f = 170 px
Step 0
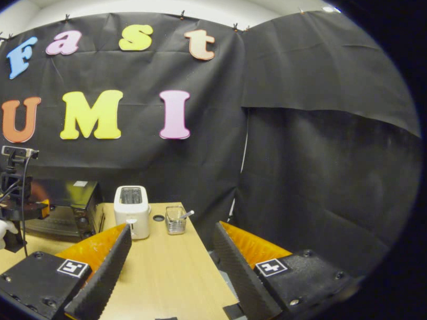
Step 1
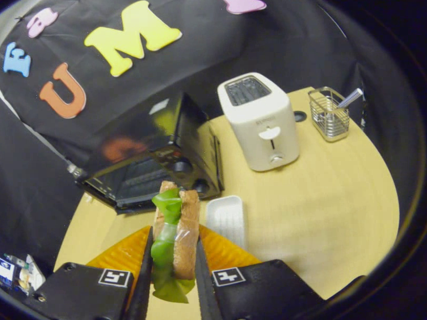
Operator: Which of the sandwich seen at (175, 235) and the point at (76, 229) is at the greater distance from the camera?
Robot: the point at (76, 229)
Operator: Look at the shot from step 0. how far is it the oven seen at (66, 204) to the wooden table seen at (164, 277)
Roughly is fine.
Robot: about 415 mm
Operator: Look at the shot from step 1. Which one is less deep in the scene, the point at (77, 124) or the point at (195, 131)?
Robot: the point at (195, 131)
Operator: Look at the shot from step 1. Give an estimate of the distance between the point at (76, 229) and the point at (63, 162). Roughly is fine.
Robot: about 664 mm
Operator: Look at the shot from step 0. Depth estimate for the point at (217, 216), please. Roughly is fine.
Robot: about 1150 mm
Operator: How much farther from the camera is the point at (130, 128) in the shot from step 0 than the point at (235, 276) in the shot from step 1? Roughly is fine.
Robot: 724 mm
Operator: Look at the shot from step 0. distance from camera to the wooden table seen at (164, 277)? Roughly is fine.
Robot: about 378 mm
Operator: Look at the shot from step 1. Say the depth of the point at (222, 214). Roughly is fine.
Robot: about 331 mm
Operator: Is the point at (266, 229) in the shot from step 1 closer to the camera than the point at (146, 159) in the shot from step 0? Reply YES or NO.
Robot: YES
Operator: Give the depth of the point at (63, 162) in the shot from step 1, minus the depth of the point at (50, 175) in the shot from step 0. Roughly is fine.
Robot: 218 mm
